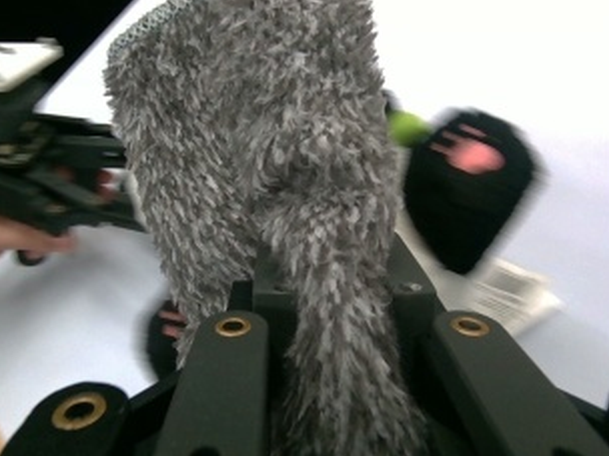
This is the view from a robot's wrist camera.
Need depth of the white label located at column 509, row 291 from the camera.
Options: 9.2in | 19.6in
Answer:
9.2in
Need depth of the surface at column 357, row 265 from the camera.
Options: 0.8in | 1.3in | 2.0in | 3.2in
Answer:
3.2in
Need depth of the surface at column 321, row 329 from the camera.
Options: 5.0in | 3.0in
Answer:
3.0in
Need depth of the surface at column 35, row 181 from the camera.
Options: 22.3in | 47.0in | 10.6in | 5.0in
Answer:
10.6in
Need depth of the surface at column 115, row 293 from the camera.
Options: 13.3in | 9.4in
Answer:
13.3in
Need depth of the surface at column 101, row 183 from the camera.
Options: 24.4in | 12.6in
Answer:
12.6in
